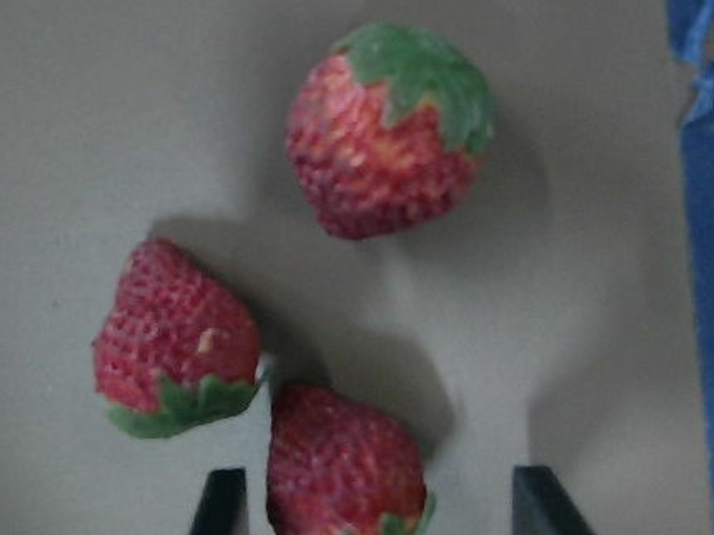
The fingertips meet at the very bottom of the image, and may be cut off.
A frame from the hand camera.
Camera distance of the strawberry near 390,119?
A) 34 cm B) 16 cm C) 24 cm D) 11 cm
D
